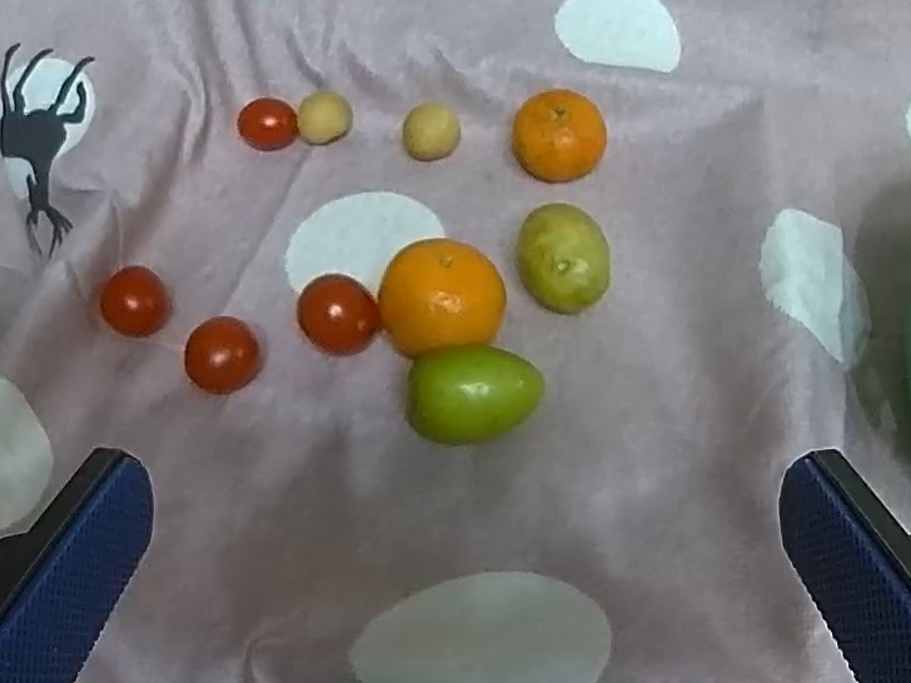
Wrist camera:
How far off is the large orange at pixel 443,295 from whoever took this picture? Reply in plain English. Don't guess: give "None" if it isn't shown. -> The depth of the large orange at pixel 443,295 is 26.8cm.
Find the depth of the green fruit at pixel 473,393. Reply in plain English. Don't guess: give "None" if it isn't shown. -> From the viewpoint of this photo, the green fruit at pixel 473,393 is 24.7cm away.
